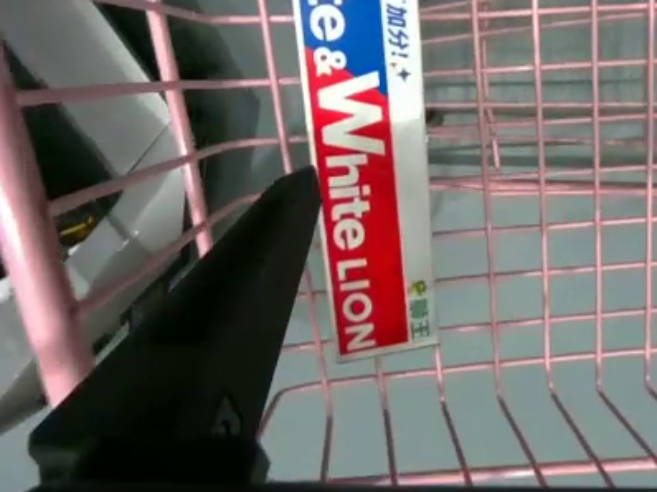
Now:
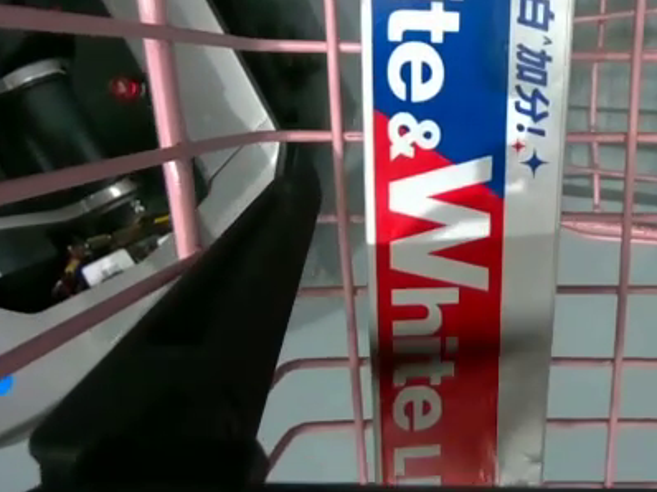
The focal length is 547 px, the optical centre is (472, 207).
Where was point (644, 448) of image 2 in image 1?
[564, 384]
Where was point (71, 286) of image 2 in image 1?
out of view
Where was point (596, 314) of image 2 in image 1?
[508, 270]
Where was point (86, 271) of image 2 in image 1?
out of view
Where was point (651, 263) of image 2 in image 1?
[551, 218]
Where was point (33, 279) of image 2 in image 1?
out of view
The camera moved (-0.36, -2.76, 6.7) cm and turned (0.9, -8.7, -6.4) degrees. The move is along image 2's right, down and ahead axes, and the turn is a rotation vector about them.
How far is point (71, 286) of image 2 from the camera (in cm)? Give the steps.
Same point in image 1: out of view, so can't triangulate
Depth ≈ 71.2 cm
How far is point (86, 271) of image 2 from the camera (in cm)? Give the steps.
Same point in image 1: out of view, so can't triangulate
Depth ≈ 70.5 cm
